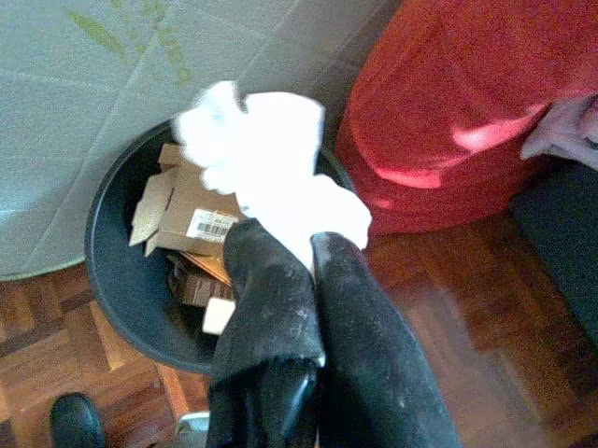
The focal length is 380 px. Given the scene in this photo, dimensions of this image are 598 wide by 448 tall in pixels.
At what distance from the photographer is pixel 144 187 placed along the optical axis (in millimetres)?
468

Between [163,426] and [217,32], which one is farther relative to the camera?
[163,426]

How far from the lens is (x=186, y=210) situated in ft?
1.574

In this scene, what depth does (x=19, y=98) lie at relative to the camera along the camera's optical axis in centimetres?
33.1

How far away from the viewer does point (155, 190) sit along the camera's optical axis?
456 mm

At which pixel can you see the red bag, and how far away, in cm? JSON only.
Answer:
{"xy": [448, 104], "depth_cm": 32.8}

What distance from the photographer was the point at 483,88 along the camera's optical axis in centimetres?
28.9

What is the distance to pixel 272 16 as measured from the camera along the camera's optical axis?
14.69 inches

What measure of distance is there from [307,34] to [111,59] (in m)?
0.207

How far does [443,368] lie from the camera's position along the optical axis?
2.392 ft

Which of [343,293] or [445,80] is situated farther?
[445,80]

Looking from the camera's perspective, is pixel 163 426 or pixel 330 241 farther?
pixel 163 426

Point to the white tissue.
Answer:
[266, 163]

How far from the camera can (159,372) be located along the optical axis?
64.7 cm

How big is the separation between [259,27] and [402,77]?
0.152m

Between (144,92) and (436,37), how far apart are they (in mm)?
286

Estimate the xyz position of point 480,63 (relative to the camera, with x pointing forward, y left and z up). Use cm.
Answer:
(27.5, -13.3, 11.4)

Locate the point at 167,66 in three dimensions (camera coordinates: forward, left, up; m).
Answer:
(0.374, 0.130, 0.151)

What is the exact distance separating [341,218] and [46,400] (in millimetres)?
769
